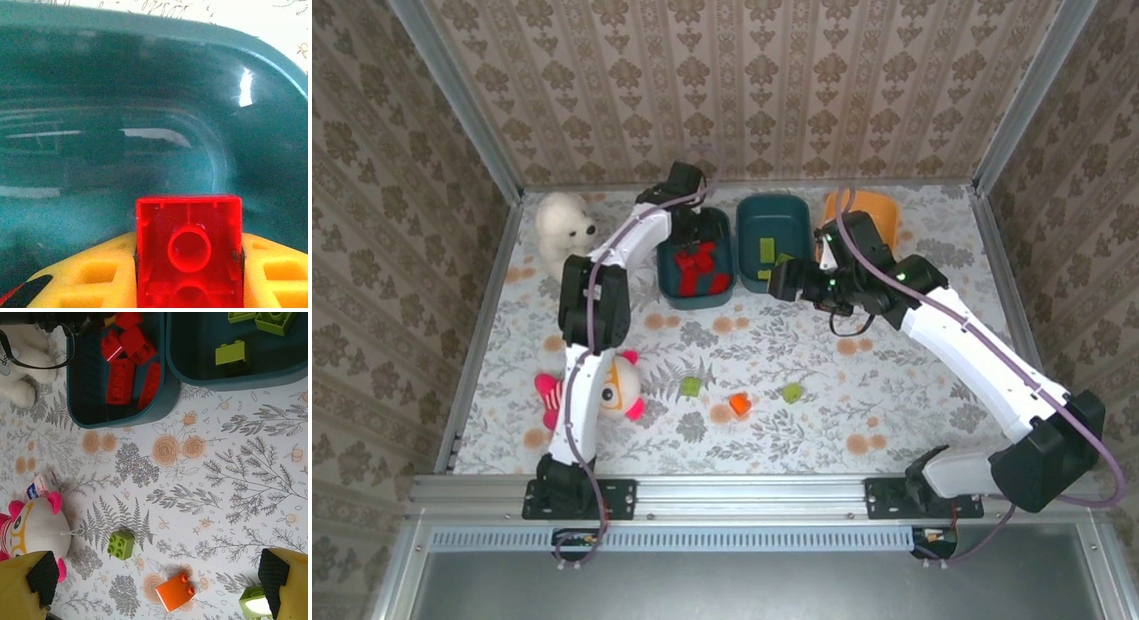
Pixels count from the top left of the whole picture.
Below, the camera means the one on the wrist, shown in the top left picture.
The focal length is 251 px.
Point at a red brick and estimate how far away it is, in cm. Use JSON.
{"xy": [189, 225], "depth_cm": 7.1}
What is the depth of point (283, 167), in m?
0.099
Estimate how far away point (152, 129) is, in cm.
12.2
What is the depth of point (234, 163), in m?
0.127
